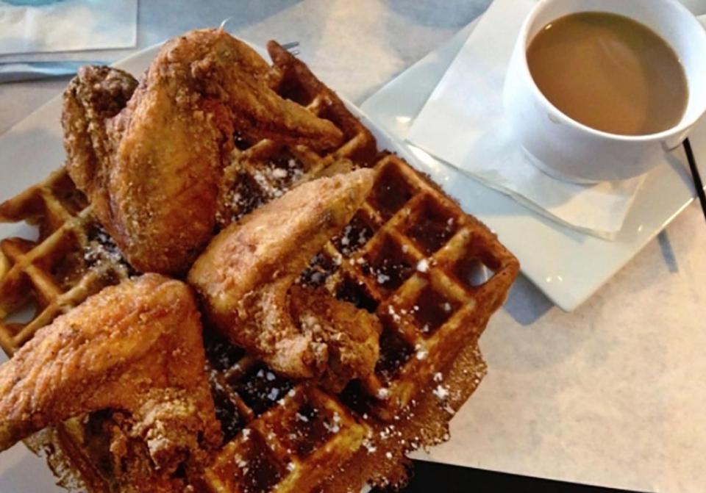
What is the depth value of the fried chicken piece at (175, 142), in millimetres? 479 mm
Estimate the camera's range to pixel (624, 192). Report lengths in millimetres. 598 mm
What's the camera depth reading for the coffee with cream at (609, 73), in millimetres? 570 mm
How far do you reckon the golden brown waffle at (415, 278) is from the coffee with cream at (609, 73), in millimetres? 146 mm
Is it the golden brown waffle at (415, 278) or pixel (397, 57) that's closer to the camera? the golden brown waffle at (415, 278)
